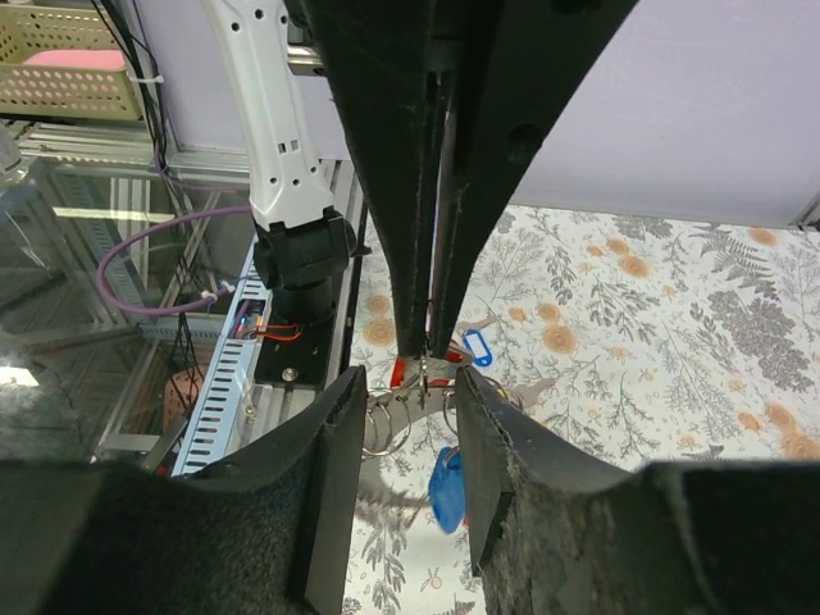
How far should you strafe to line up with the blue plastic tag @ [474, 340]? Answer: 66 millimetres right
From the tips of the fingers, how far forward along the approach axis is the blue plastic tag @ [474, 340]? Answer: around 253 millimetres
